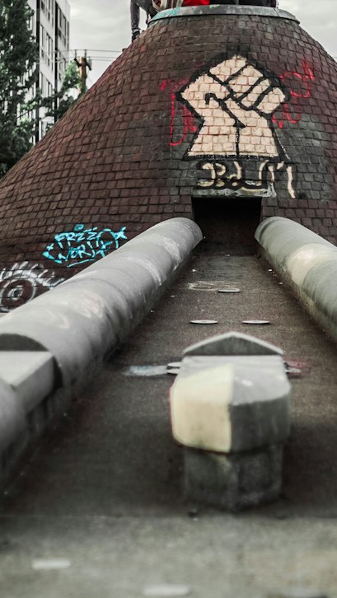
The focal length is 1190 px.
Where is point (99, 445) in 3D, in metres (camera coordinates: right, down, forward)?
(-0.32, 0.68, 5.66)

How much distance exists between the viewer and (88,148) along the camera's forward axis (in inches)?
596

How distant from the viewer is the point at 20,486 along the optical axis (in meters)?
5.11

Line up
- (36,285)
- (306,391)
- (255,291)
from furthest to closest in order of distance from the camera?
1. (36,285)
2. (255,291)
3. (306,391)

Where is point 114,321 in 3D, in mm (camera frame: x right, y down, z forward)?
(-340, 141, 7615)

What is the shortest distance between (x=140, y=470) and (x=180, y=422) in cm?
54

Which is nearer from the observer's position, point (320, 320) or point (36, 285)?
point (320, 320)

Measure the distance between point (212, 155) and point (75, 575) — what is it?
10783mm

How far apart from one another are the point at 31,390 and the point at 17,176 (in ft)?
35.7

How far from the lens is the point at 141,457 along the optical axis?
17.9ft

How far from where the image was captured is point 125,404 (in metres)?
6.37

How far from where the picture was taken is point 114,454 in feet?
18.1

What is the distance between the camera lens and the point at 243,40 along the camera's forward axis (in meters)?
15.2

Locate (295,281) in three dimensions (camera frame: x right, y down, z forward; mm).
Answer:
(1059, -149, 9870)

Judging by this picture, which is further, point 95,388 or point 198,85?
point 198,85

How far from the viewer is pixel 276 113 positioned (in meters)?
14.8

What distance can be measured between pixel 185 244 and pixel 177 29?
463 cm

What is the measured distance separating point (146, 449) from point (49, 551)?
136cm

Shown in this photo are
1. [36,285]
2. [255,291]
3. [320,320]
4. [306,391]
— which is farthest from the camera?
[36,285]

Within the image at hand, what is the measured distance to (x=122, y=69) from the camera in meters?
15.8

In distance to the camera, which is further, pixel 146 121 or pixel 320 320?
pixel 146 121

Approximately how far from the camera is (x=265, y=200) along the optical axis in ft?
46.5

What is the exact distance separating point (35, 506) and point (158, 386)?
1968mm
